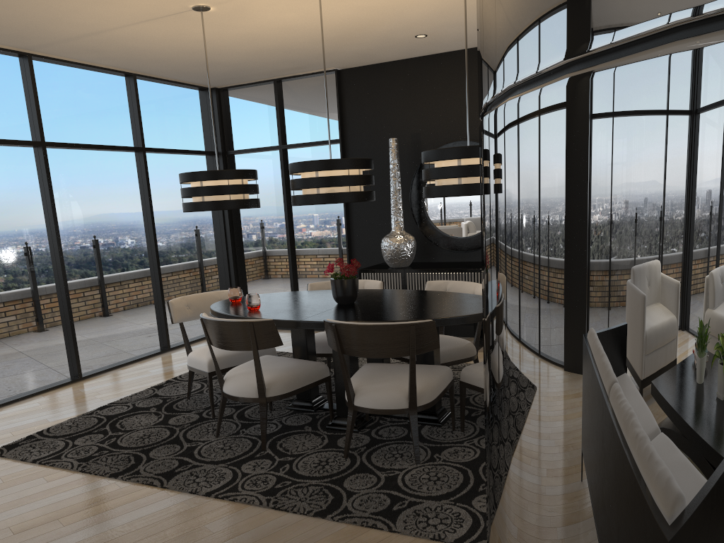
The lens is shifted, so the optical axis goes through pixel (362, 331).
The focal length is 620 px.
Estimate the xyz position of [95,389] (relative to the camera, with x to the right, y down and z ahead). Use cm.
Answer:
(-225, 49, 527)

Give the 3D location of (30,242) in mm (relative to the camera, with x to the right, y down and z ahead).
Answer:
(-2728, -733, 5129)

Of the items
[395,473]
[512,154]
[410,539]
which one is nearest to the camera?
[512,154]

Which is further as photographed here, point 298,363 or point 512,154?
point 298,363

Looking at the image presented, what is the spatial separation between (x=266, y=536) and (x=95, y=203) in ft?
13.4

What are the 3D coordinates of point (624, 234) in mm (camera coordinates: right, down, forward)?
(106, -39, 253)

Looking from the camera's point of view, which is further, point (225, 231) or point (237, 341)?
point (225, 231)

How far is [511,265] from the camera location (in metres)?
0.35

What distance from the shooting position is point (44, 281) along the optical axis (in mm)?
5263

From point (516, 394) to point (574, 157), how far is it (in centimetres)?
14

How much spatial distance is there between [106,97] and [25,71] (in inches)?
31.6

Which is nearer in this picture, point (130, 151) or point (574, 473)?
point (574, 473)

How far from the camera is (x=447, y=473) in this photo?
3.24 m

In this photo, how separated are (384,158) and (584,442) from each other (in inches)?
249

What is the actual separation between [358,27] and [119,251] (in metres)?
3.00

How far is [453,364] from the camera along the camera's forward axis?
13.8 ft

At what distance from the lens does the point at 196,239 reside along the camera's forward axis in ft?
22.6

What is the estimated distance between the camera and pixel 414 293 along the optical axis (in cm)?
437

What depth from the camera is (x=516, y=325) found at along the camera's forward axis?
35 cm

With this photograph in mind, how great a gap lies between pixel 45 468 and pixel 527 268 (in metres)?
3.95

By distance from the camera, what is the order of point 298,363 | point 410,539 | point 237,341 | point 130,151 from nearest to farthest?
point 410,539 → point 237,341 → point 298,363 → point 130,151

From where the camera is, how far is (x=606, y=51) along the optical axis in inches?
9.9

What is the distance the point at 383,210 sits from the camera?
646 cm
